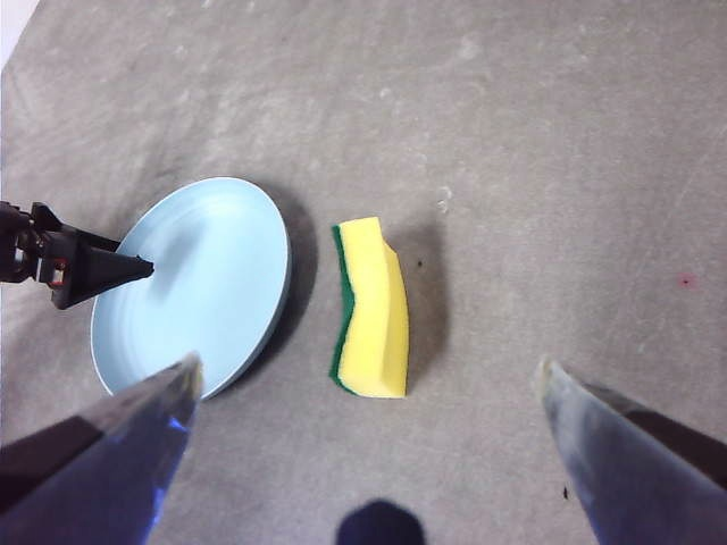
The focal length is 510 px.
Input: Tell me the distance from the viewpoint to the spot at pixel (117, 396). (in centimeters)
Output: 10.3
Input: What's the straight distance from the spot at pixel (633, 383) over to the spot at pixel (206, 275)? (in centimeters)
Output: 33.3
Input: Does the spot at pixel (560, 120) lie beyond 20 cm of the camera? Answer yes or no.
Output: yes
